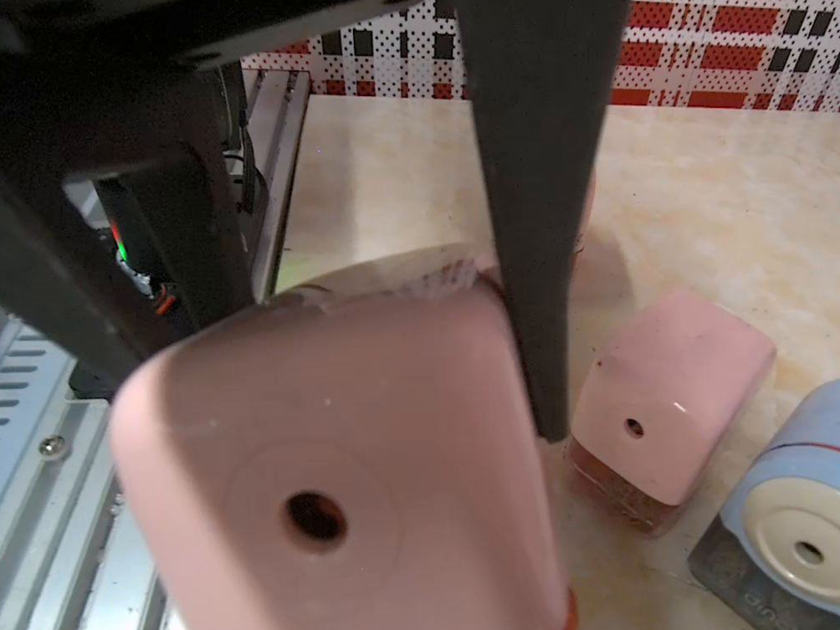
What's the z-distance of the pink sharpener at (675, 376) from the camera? ~8.3 inches
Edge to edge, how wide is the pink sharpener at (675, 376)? ~2.1 inches
